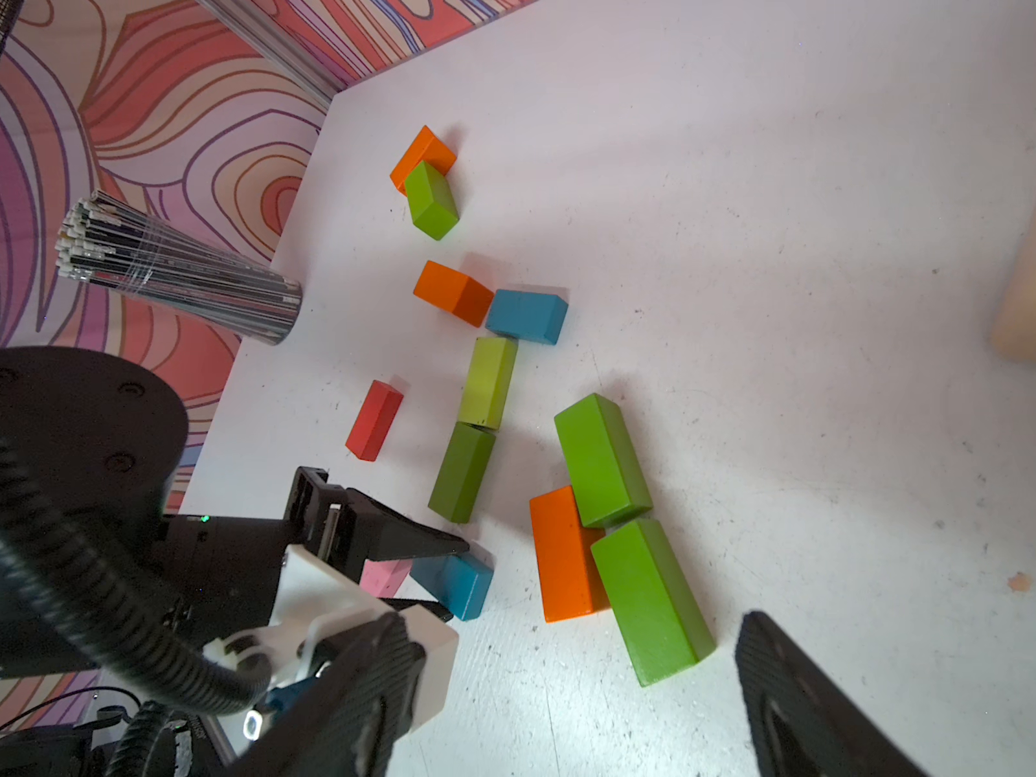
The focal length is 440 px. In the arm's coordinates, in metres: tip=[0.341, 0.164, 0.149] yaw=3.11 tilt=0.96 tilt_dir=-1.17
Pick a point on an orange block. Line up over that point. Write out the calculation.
Orange block: at (574, 594)
Going straight down, the gripper lands at: (728, 601)
Offset right in the image ~ -0.068 m
Offset up in the image ~ 0.002 m
Image right, in the arm's axes = (cos(yaw), sin(yaw)) = (cos(3.11), sin(3.11)) = (-1.000, 0.032)
Image up, in the arm's axes = (-sin(yaw), cos(yaw)) = (-0.032, -1.000)
Move = offset right * image right + offset up * image up = -0.068 * (-1.000, 0.032) + 0.002 * (-0.032, -1.000) = (0.068, -0.004) m
New position = tip + move = (0.341, 0.164) + (0.068, -0.004) = (0.409, 0.160) m
Length of the move = sqrt(0.068**2 + (-0.004)**2) = 0.068 m
Lined up before moving (within 0.02 m)? 0.068 >= 0.02, so no
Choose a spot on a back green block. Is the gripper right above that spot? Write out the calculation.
Back green block: at (665, 632)
Going straight down, the gripper lands at: (728, 601)
Offset right in the image ~ -0.022 m
Offset up in the image ~ -0.012 m
Image right, in the arm's axes = (cos(yaw), sin(yaw)) = (cos(3.11), sin(3.11)) = (-1.000, 0.032)
Image up, in the arm's axes = (-sin(yaw), cos(yaw)) = (-0.032, -1.000)
Move = offset right * image right + offset up * image up = -0.022 * (-1.000, 0.032) + (-0.012) * (-0.032, -1.000) = (0.022, 0.011) m
New position = tip + move = (0.341, 0.164) + (0.022, 0.011) = (0.363, 0.175) m
Length of the move = sqrt(0.022**2 + 0.011**2) = 0.025 m
Lined up (within 0.02 m)? 0.025 >= 0.02, so no
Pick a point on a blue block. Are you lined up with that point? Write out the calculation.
Blue block: at (527, 316)
Going straight down, the gripper lands at: (728, 601)
Offset right in the image ~ -0.112 m
Offset up in the image ~ 0.165 m
Image right, in the arm's axes = (cos(yaw), sin(yaw)) = (cos(3.11), sin(3.11)) = (-1.000, 0.032)
Image up, in the arm's axes = (-sin(yaw), cos(yaw)) = (-0.032, -1.000)
Move = offset right * image right + offset up * image up = -0.112 * (-1.000, 0.032) + 0.165 * (-0.032, -1.000) = (0.107, -0.169) m
New position = tip + move = (0.341, 0.164) + (0.107, -0.169) = (0.448, -0.005) m
Length of the move = sqrt(0.107**2 + (-0.169)**2) = 0.200 m
Lined up (within 0.02 m)? 0.200 >= 0.02, so no
